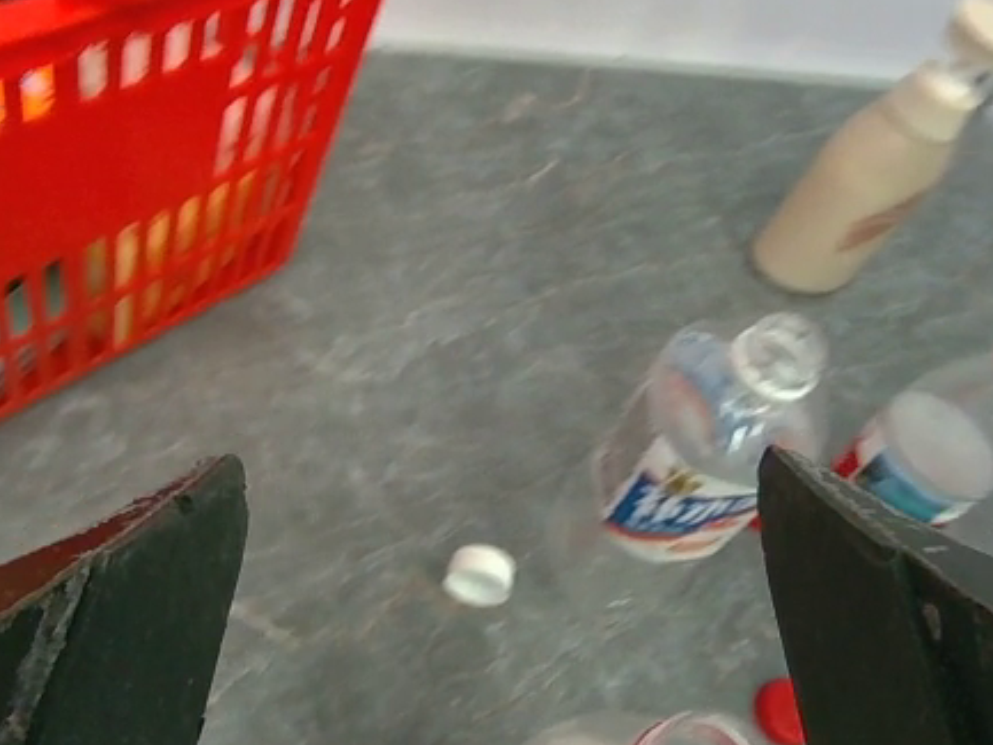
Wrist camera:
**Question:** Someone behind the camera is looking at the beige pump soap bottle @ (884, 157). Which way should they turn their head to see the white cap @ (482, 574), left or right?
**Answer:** left

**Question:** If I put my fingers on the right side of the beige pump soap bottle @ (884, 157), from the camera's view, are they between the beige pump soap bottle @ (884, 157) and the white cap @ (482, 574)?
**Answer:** no

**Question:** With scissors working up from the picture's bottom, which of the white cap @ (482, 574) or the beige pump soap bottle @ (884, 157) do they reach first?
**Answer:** the white cap

